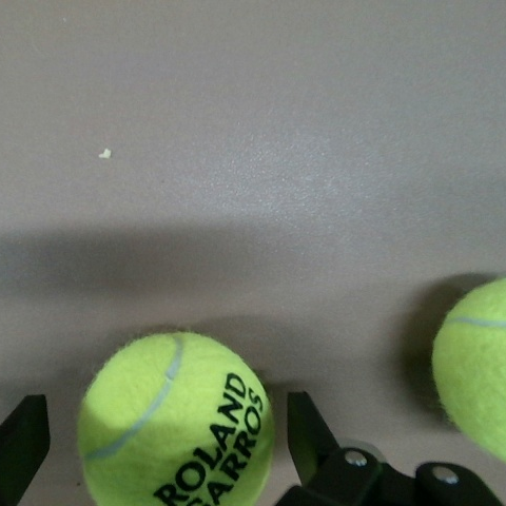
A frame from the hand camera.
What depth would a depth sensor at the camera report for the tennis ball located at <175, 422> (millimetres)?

Estimated at 117mm.

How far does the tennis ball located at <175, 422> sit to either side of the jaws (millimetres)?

About 5mm right, I think.

